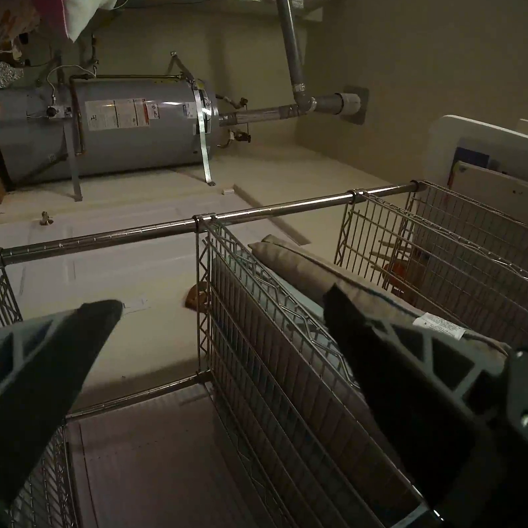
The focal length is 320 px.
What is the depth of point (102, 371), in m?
0.858
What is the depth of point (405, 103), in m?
2.079
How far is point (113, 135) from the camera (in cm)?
197.9
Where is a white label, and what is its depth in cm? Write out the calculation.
Pixel: (109, 114)
Edge pixels: (87, 116), (149, 111)
Size in pixels = sqrt((149 - 87)^2 + (116 - 111)^2) = 62 px
Actual size: about 38.1 cm
Distance from the camera = focal length * actual size / size in pixels = 320 * 38.1 / 62 = 196.6 cm
